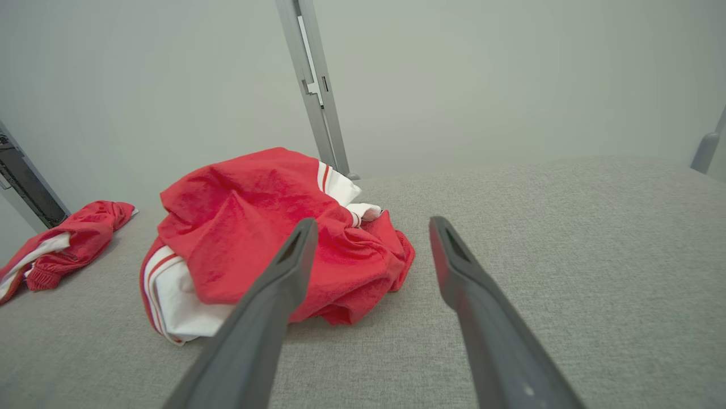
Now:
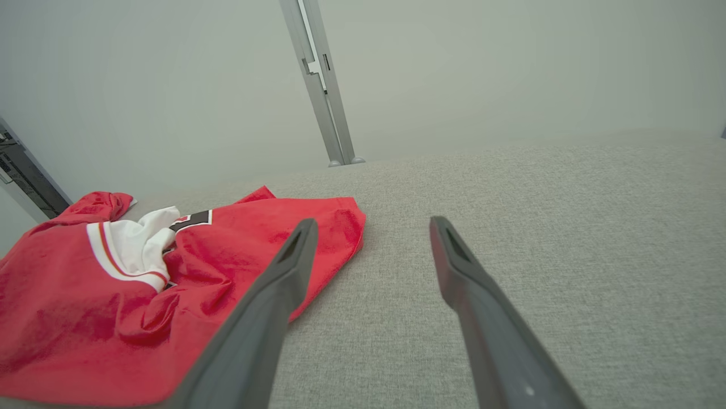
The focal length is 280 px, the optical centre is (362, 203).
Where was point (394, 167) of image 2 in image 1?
[386, 186]
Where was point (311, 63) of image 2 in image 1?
[310, 84]
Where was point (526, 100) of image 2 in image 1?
[511, 124]
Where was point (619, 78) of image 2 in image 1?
[596, 106]
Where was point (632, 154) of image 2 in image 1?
[599, 180]
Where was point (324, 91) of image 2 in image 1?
[322, 109]
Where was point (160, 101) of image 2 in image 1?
[162, 114]
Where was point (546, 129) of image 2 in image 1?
[529, 152]
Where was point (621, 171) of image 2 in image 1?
[588, 195]
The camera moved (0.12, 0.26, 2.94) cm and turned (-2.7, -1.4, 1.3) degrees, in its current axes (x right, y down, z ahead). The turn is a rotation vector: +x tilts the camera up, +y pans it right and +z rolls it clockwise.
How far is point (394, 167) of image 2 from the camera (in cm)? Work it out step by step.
Match in image 1: (386, 186)
Lens distortion: small
Corrected for the turn = (386, 186) rotated by (2.7, 1.4, -1.3) degrees = (392, 172)
Shift in y = 172 - 167 = 5 px, too small to triangulate
Estimated depth ≈ 39.4 cm
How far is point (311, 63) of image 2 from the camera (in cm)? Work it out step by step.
Match in image 1: (310, 84)
Lens distortion: small
Corrected for the turn = (310, 84) rotated by (2.7, 1.4, -1.3) degrees = (313, 70)
Shift in y = 70 - 63 = 7 px, too small to triangulate
Estimated depth ≈ 64.8 cm
